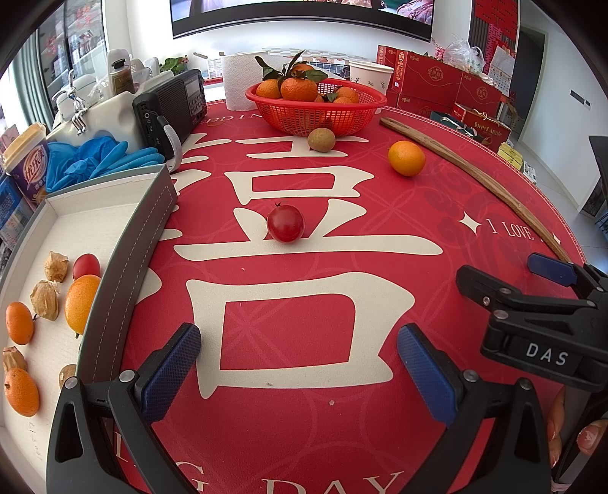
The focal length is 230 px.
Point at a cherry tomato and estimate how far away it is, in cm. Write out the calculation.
Position in the image: (285, 222)
Endpoints: (267, 226), (303, 218)
Span in the image = √((303 − 267)² + (226 − 218)²) = 37 px
Physical span ≈ 2.2 cm
Distance = focal length × physical span / span in the image = 230 × 2.2 / 37 = 13.7 cm
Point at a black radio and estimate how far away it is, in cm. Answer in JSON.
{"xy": [170, 106], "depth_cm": 19.2}
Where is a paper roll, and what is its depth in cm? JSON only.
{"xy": [243, 81], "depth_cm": 26.9}
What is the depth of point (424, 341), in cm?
8.7
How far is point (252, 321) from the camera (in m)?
0.118
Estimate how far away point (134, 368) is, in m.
0.097
